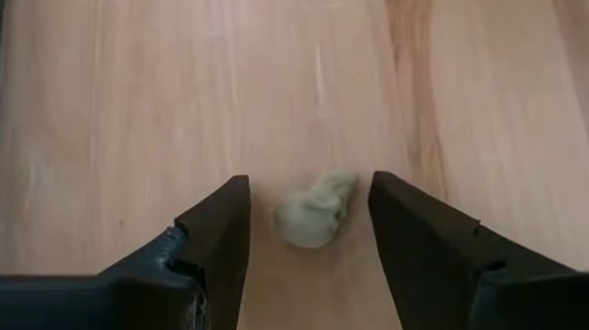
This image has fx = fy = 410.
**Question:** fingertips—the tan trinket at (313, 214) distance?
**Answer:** 11 millimetres, roughly.

